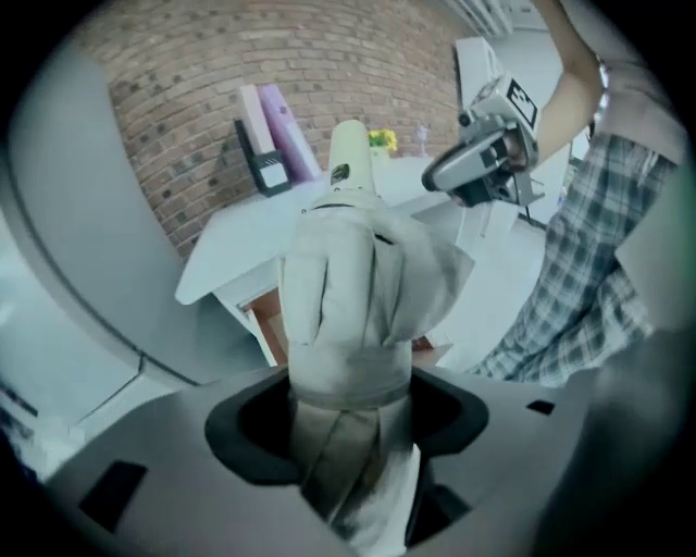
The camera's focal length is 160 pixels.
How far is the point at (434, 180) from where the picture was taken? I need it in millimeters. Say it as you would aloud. One hundred forty-eight millimetres
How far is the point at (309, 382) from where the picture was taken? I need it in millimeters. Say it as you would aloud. Seventy-four millimetres
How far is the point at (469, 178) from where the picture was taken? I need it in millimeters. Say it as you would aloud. One hundred thirty-one millimetres
